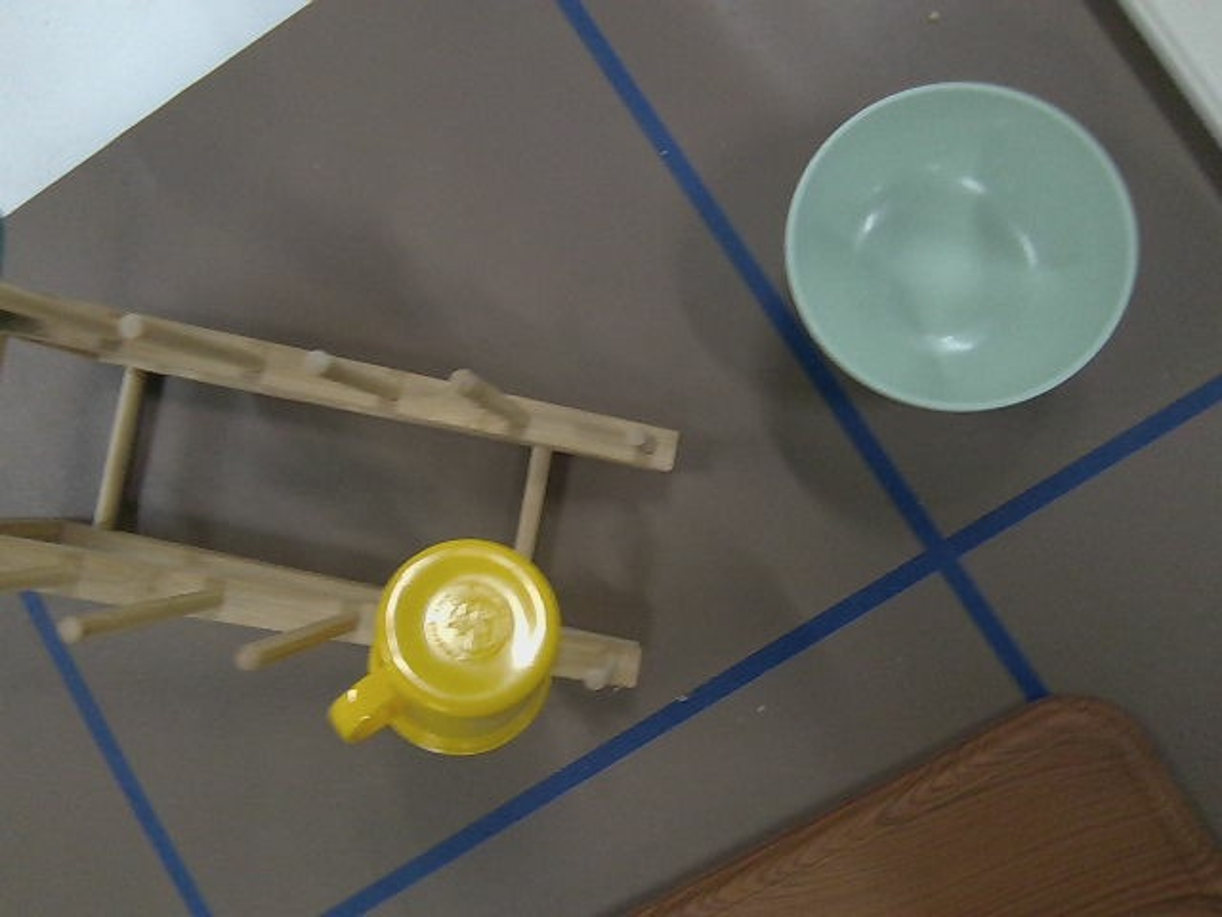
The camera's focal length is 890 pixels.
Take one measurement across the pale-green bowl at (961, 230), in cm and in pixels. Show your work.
Real span ~ 13.5 cm
Opposite edges: (785, 247), (1137, 247)
Span in pixels = 1137 - 785 = 352 px
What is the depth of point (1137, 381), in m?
0.395
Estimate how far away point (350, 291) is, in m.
0.446
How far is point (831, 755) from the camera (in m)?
0.404
